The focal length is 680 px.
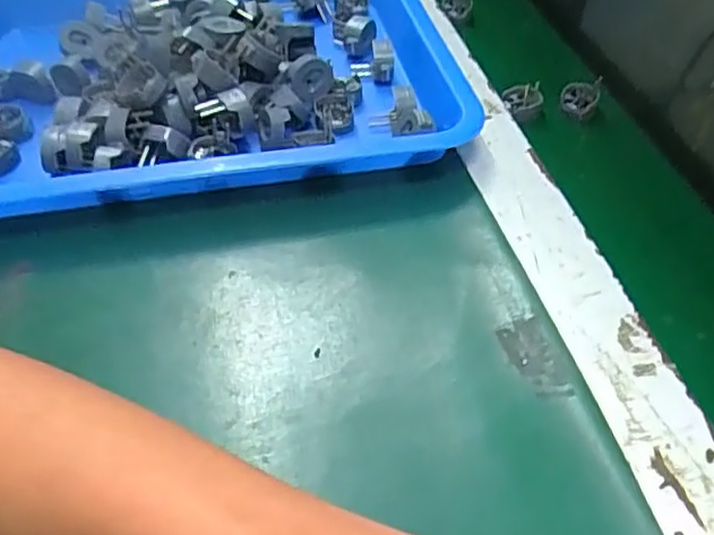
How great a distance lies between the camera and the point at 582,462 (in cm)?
27.4

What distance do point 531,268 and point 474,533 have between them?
143mm

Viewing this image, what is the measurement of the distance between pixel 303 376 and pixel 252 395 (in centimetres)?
2.4

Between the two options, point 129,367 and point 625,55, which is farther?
point 625,55

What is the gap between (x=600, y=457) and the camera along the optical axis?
274 millimetres

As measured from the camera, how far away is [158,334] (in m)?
0.329

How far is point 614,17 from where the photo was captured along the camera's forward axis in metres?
1.291

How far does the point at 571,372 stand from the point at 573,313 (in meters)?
0.042

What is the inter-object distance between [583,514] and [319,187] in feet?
0.759

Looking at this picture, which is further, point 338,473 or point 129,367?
point 129,367

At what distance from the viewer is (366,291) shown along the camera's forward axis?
345 mm

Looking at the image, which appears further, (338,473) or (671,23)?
(671,23)

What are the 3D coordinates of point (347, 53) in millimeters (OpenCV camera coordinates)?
(-7, -160, 506)

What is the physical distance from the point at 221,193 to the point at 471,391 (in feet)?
0.620

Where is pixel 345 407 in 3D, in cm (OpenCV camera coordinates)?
(-0.5, 6.2, 30.0)

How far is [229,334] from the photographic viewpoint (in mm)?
327

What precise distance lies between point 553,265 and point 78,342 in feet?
0.801

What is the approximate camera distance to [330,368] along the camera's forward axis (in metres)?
0.314

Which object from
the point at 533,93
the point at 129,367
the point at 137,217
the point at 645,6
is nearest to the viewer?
the point at 129,367

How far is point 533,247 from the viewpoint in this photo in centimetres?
36.6

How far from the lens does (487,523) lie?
26.8 cm

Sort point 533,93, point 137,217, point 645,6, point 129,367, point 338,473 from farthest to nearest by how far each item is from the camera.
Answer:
point 645,6 > point 533,93 > point 137,217 > point 129,367 > point 338,473

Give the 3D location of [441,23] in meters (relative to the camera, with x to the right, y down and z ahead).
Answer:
(0.068, -0.197, 0.542)
